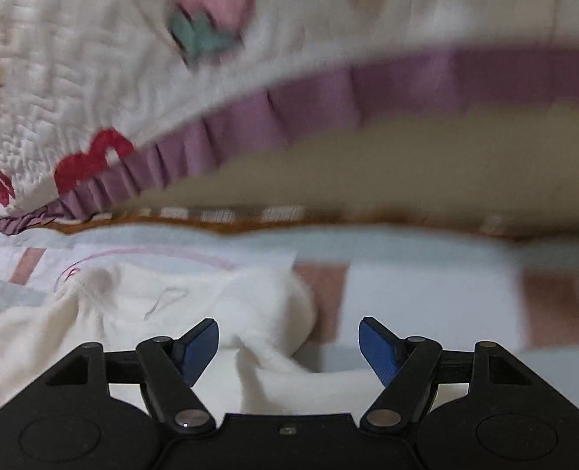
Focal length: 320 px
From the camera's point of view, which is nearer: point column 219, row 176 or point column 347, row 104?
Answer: point column 347, row 104
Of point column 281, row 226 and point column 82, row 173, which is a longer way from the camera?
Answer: point column 82, row 173
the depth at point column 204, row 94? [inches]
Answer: 8.4 inches
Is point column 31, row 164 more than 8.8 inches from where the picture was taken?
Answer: yep
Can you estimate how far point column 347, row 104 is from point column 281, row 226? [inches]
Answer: 4.6 inches
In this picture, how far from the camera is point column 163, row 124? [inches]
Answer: 9.6 inches
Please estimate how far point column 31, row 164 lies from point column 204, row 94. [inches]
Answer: 12.0 inches
